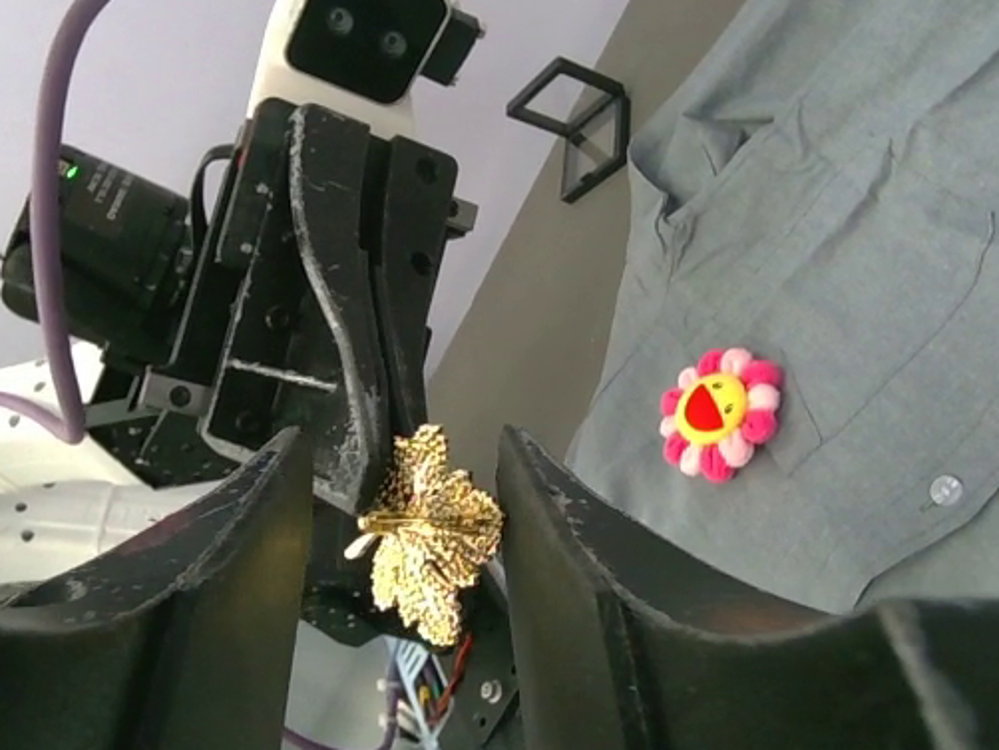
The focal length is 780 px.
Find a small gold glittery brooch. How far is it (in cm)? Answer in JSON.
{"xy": [434, 526], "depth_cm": 14.1}
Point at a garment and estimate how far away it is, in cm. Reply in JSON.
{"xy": [846, 184], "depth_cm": 39.3}
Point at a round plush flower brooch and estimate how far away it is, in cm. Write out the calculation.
Location: (723, 402)
Opposite edges: (713, 480), (725, 351)
Size in the image = sqrt((725 - 713)^2 + (480 - 351)^2) = 130 px
Physical size ≈ 6.8 cm
Depth = focal length * physical size / size in the image = 780 * 6.8 / 130 = 40.8 cm
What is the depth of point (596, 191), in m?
0.618
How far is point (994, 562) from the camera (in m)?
0.274
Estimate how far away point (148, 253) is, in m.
0.276
